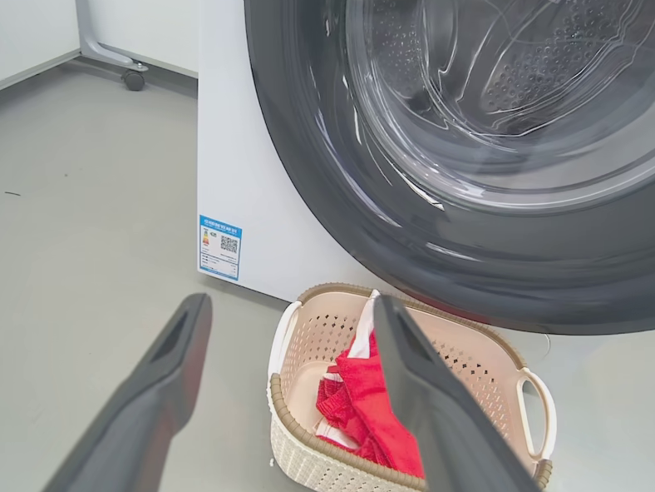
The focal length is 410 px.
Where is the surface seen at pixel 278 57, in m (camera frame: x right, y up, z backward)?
(-0.042, 0.164, -0.346)

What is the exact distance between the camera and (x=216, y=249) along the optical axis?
58.3cm

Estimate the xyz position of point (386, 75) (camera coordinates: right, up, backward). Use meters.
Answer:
(0.054, 0.159, -0.379)

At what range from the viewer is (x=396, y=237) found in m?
0.388

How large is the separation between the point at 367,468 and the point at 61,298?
44.8 cm

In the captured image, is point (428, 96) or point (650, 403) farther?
point (650, 403)

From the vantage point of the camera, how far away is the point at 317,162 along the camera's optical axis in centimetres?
38.5

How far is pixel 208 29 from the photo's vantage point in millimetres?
369

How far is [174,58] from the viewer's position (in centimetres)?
98.8

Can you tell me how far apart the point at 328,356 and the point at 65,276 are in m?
0.390

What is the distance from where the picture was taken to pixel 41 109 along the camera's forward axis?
829 mm

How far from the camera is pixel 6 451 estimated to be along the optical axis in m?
0.385

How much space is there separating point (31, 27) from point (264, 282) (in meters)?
0.816

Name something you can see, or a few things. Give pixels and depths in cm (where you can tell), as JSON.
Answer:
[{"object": "blue label", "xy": [218, 248], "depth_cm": 58.2}, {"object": "clear glass bowl", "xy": [540, 72]}, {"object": "white washing machine", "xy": [241, 156], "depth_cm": 47.0}, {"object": "basket", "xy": [332, 464], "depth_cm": 35.8}]

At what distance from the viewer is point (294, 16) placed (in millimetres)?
326

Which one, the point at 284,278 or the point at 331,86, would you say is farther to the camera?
the point at 284,278

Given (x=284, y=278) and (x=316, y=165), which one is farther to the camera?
(x=284, y=278)

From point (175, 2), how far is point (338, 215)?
82.6 centimetres
